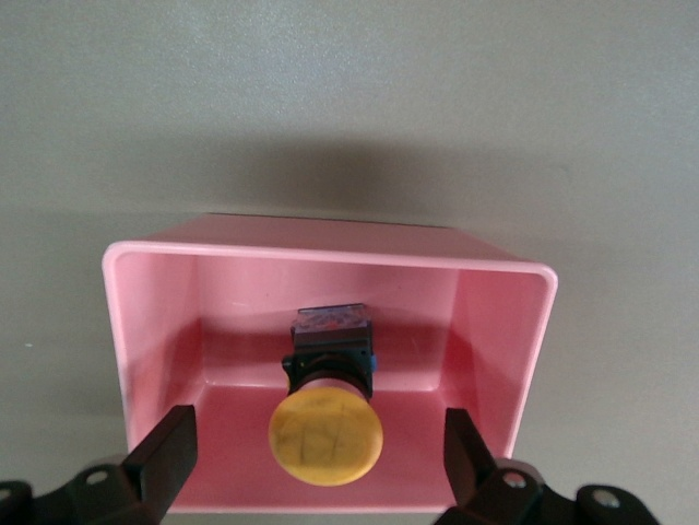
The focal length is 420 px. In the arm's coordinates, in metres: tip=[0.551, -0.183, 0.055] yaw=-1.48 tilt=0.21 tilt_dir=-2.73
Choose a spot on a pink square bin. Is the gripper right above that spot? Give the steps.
Pink square bin: at (204, 294)
Going straight down, the gripper lands at: (324, 418)
Gap right in the image ≈ -0.056 m
Gap up in the image ≈ 0.031 m
Image right, in the arm's axes = (cos(yaw), sin(yaw)) = (cos(-1.48), sin(-1.48)) = (0.091, -0.996)
Image up, in the arm's axes = (-sin(yaw), cos(yaw)) = (0.996, 0.091)
Move = gap right * image right + gap up * image up = -0.056 * (0.091, -0.996) + 0.031 * (0.996, 0.091) = (0.026, 0.059) m
New position = tip + move = (0.551, -0.183) + (0.026, 0.059) = (0.577, -0.124) m
Distance to move = sqrt(0.026^2 + 0.059^2) = 0.064 m
Lined up (within 0.02 m)? 0.064 >= 0.02, so no
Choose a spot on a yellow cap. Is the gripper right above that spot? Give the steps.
Yellow cap: at (326, 434)
Going straight down, the gripper lands at: (324, 418)
Gap right in the image ≈ 0.000 m
Gap up in the image ≈ 0.012 m, after correcting for the viewing angle (in raw pixels, the point is below the landing spot)
Image right, in the arm's axes = (cos(yaw), sin(yaw)) = (cos(-1.48), sin(-1.48)) = (0.091, -0.996)
Image up, in the arm's axes = (-sin(yaw), cos(yaw)) = (0.996, 0.091)
Move = gap right * image right + gap up * image up = 0.000 * (0.091, -0.996) + 0.012 * (0.996, 0.091) = (0.012, 0.001) m
New position = tip + move = (0.551, -0.183) + (0.012, 0.001) = (0.563, -0.182) m
Distance to move = sqrt(0.012^2 + 0.001^2) = 0.012 m
Lined up (within 0.02 m)? 0.012 < 0.02, so yes
